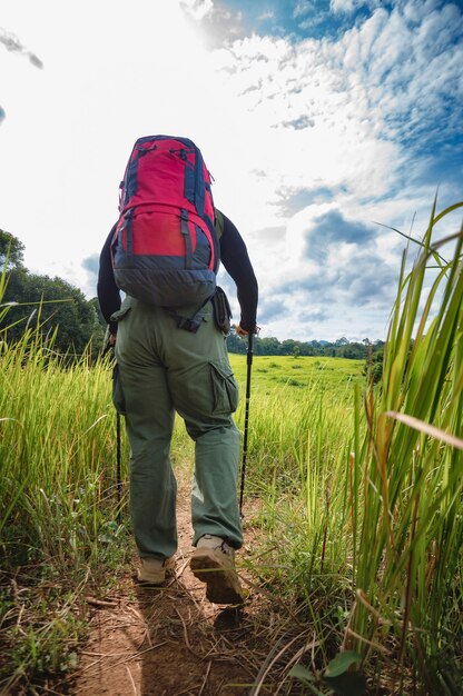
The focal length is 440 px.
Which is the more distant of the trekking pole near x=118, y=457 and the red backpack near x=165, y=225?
the trekking pole
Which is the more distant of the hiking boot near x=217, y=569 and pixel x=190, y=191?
pixel x=190, y=191
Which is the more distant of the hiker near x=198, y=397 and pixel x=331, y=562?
the hiker near x=198, y=397
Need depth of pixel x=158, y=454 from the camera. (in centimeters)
169.6 centimeters
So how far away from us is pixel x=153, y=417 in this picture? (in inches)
66.7 inches
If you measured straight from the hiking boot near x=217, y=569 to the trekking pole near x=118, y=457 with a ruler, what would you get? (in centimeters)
98.4 centimeters
